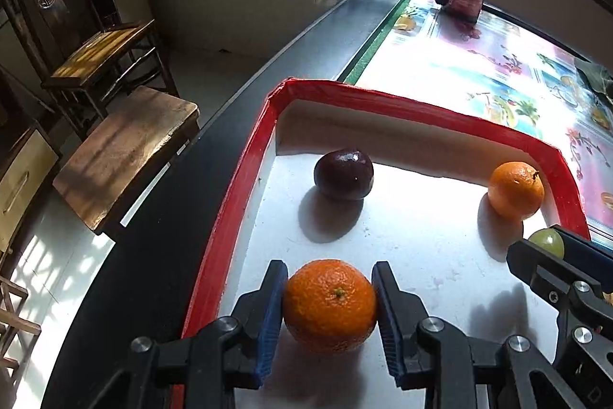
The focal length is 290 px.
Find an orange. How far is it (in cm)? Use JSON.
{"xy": [328, 299], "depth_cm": 9.3}
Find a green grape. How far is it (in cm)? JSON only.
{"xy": [548, 239], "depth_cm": 11.6}
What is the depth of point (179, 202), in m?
0.160
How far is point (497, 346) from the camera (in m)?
0.068
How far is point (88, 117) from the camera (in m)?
1.158
